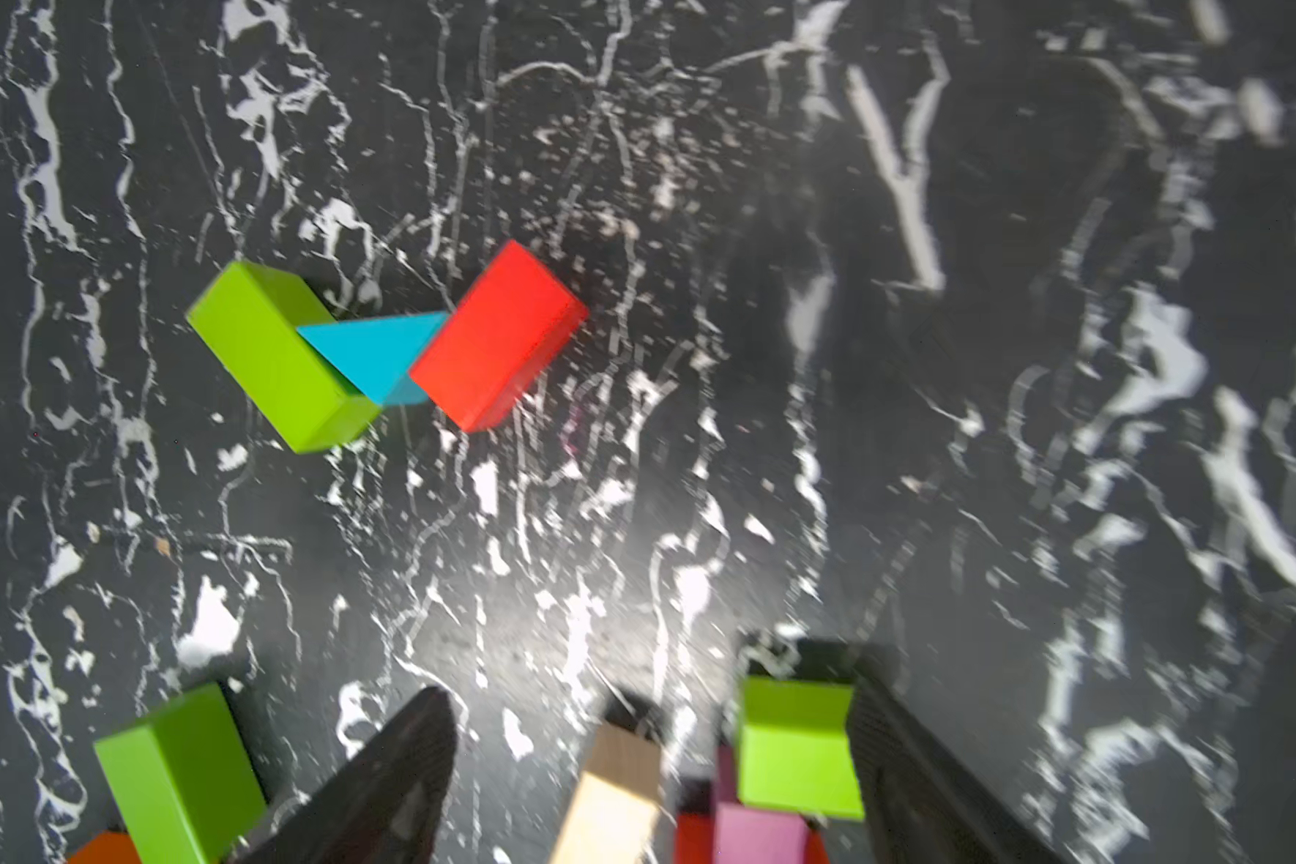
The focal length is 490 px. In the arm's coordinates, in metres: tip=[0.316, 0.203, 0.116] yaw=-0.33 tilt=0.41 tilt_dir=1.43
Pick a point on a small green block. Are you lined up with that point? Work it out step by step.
Small green block: pixel (794, 743)
Going straight down, the gripper lands at: (691, 550)
Error right in the image ≈ 0.036 m
Error up in the image ≈ -0.054 m
Image right, in the arm's axes = (cos(yaw), sin(yaw)) = (cos(-0.33), sin(-0.33)) = (0.946, -0.324)
Image up, in the arm's axes = (-sin(yaw), cos(yaw)) = (0.324, 0.946)
Move = error right × image right + error up × image up = 0.036 × (0.946, -0.324) + (-0.054) × (0.324, 0.946) = (0.017, -0.063) m
New position = tip + move = (0.316, 0.203) + (0.017, -0.063) = (0.333, 0.140) m
Length of the move = √(0.017² + (-0.063)²) = 0.065 m
Lined up (within 0.02 m)? 0.065 ≥ 0.02, so no
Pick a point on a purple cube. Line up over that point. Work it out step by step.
Purple cube: pixel (755, 835)
Going straight down, the gripper lands at: (691, 550)
Error right in the image ≈ 0.024 m
Error up in the image ≈ -0.088 m
Image right, in the arm's axes = (cos(yaw), sin(yaw)) = (cos(-0.33), sin(-0.33)) = (0.946, -0.324)
Image up, in the arm's axes = (-sin(yaw), cos(yaw)) = (0.324, 0.946)
Move = error right × image right + error up × image up = 0.024 × (0.946, -0.324) + (-0.088) × (0.324, 0.946) = (-0.006, -0.091) m
New position = tip + move = (0.316, 0.203) + (-0.006, -0.091) = (0.310, 0.112) m
Length of the move = √((-0.006)² + (-0.091)²) = 0.091 m
Lined up already (within 0.02 m)? 0.091 ≥ 0.02, so no
